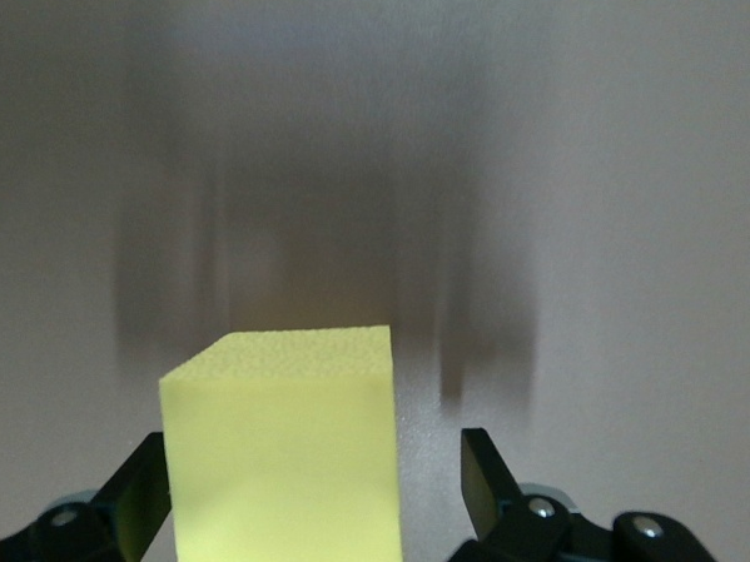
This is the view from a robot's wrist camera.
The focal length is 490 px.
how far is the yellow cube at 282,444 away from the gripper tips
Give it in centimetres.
about 5.0 cm
